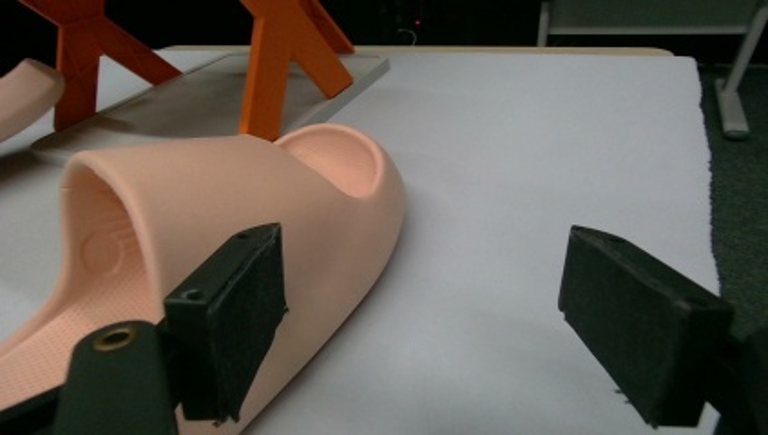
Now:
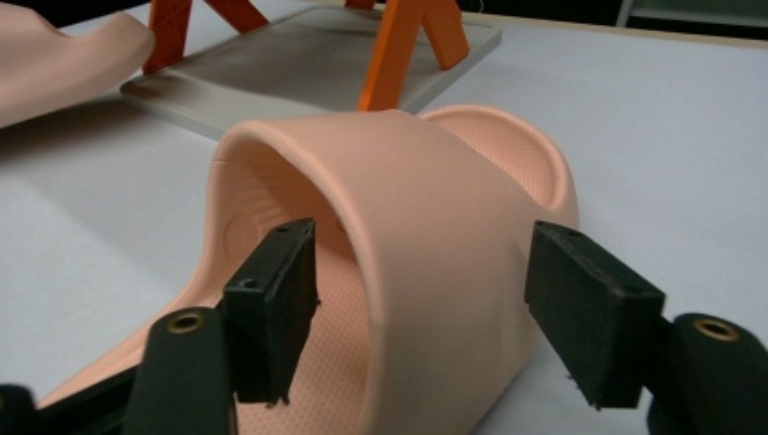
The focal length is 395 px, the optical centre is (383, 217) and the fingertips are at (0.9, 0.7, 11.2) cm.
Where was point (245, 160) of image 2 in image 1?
[91, 186]
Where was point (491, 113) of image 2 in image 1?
[337, 129]
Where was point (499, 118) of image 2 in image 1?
[342, 132]
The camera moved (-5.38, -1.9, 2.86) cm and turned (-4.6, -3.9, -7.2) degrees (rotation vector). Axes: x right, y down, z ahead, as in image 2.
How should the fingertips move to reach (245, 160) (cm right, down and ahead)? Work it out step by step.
Match in image 1: (91, 186)
Lens distortion: small
With the camera's turn undone = (91, 186) rotated by (4.6, 3.9, 7.2) degrees = (135, 122)
Disparity in x = 135 - 245 = -110 px
Pixels from centre = 135 - 383 = -248 px
Depth = (focal length * move right - pixels from centre * move ahead) / disparity = (395 * (-5.38) - (-248) * 2.86) / (-110) = (-2125.1 - (-709.28)) / (-110) = -1415.82 / (-110) = 12.9 cm
Right of the camera = (x - centre x) * depth / focal length = (245 - 383) * 12.9 / 395 = -4.5 cm
Down from the camera = (y - centre y) * depth / focal length = (160 - 217) * 12.9 / 395 = -1.9 cm
From the fingertips = (right, down, depth) - fingertips = (-4.5, -1.9, 12.9) - (0.9, 0.7, 11.2) = (-5.4, -2.6, 1.7) cm
Is that point where the fingertips would close? no
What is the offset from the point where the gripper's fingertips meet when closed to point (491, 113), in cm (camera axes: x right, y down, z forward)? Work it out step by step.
Match in image 1: (337, 129)
Lens distortion: small
With the camera's turn undone = (337, 129) rotated by (4.6, 3.9, 7.2) degrees = (377, 92)
Disparity in x = 377 - 491 = -114 px
Pixels from centre = 377 - 383 = -6 px
Depth = (focal length * move right - pixels from centre * move ahead) / disparity = (395 * (-5.38) - (-6) * 2.86) / (-114) = (-2125.1 - (-17.16)) / (-114) = -2107.94 / (-114) = 18.5 cm
Right of the camera = (x - centre x) * depth / focal length = (491 - 383) * 18.5 / 395 = 5.1 cm
Down from the camera = (y - centre y) * depth / focal length = (113 - 217) * 18.5 / 395 = -4.9 cm
From the fingertips = (right, down, depth) - fingertips = (5.1, -4.9, 18.5) - (0.9, 0.7, 11.2) = (4.2, -5.6, 7.3) cm
Is that point where the fingertips would close? no
